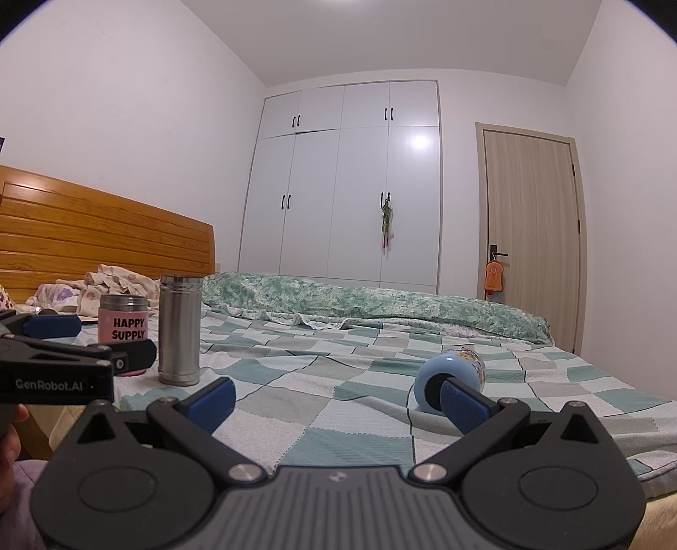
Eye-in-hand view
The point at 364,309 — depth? 119 centimetres
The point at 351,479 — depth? 6 centimetres
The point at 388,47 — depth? 203 centimetres
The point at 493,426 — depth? 7 centimetres
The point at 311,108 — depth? 255 centimetres
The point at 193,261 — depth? 207 centimetres
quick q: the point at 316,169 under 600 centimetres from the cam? Yep
